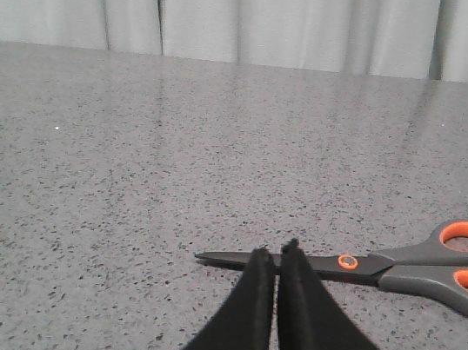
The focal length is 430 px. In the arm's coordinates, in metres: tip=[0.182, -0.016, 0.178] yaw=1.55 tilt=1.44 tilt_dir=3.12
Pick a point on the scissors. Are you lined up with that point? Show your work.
Scissors: at (441, 273)
Spot straight below the gripper: below the image
Error right in the image: about 0.095 m
Error up in the image: about 0.086 m
Image right, in the arm's axes = (cos(yaw), sin(yaw)) = (cos(1.55), sin(1.55)) = (0.021, 1.000)
Image up, in the arm's axes = (-sin(yaw), cos(yaw)) = (-1.000, 0.021)
Move = error right * image right + error up * image up = 0.095 * (0.021, 1.000) + 0.086 * (-1.000, 0.021) = (-0.084, 0.097) m
Goal = tip + move = (0.182, -0.016) + (-0.084, 0.097) = (0.098, 0.081) m
Length of the move = sqrt((-0.084)^2 + 0.097^2) = 0.128 m
Lined up (within 0.02 m)? 0.128 >= 0.02, so no
